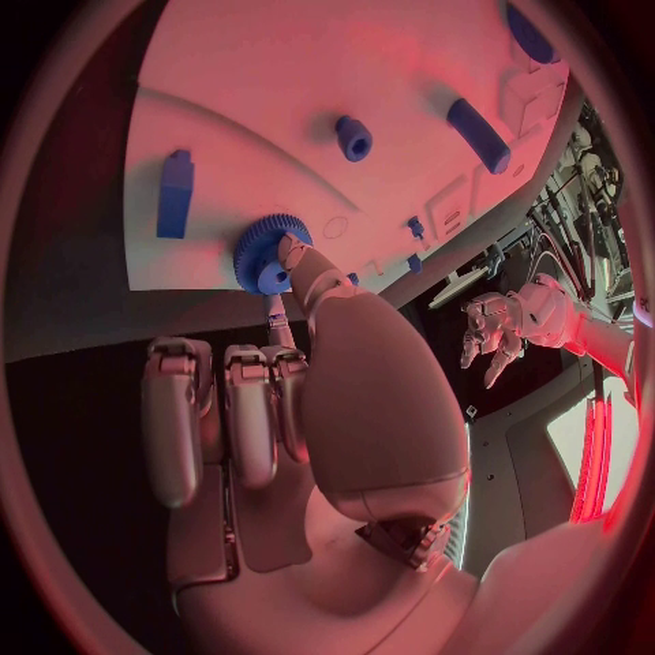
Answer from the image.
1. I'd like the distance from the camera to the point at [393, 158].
approx. 9.2 cm
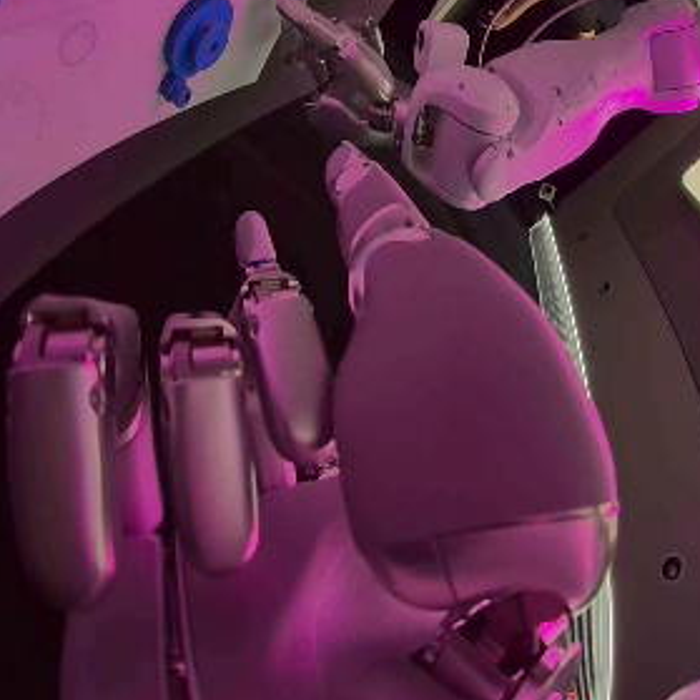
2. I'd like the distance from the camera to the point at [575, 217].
approx. 216.2 cm
